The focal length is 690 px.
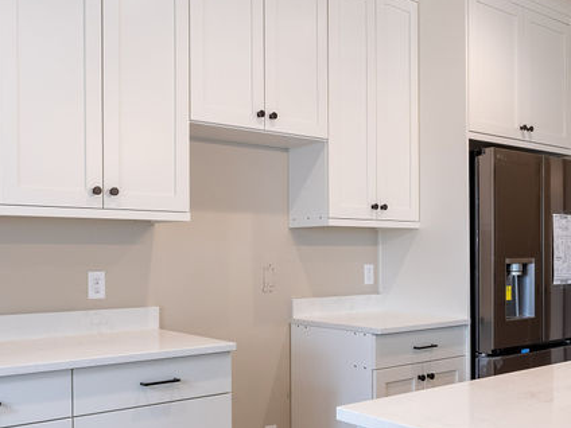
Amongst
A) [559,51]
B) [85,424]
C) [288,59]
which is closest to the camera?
[85,424]

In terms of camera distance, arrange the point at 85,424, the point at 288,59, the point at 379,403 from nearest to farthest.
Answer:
the point at 379,403
the point at 85,424
the point at 288,59

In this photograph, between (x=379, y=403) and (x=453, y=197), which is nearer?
(x=379, y=403)

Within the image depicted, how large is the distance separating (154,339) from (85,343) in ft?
0.81

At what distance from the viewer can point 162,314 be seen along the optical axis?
2.98 metres

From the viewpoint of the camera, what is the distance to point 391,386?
2.99 metres

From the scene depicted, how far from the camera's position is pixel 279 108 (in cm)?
304

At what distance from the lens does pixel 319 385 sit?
3.19 m

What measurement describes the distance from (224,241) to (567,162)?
6.29ft

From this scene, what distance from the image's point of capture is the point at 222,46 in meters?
2.86

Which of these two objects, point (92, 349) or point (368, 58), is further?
point (368, 58)

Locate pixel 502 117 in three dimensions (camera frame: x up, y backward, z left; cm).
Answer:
(49, -353, -113)

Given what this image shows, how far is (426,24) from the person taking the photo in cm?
359

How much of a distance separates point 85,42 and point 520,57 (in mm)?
2281

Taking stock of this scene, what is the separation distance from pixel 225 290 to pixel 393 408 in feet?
6.09

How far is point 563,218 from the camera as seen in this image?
3606 mm

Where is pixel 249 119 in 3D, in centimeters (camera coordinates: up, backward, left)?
(39, -294, 14)

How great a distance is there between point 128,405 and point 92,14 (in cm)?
137

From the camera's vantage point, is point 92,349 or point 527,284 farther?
point 527,284

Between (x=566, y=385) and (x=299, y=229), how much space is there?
6.57 ft

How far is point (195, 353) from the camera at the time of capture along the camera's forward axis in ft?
7.80

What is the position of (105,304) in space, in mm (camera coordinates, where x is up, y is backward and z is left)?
(-373, -2819, 721)

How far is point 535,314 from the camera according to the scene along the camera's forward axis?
3.41 meters
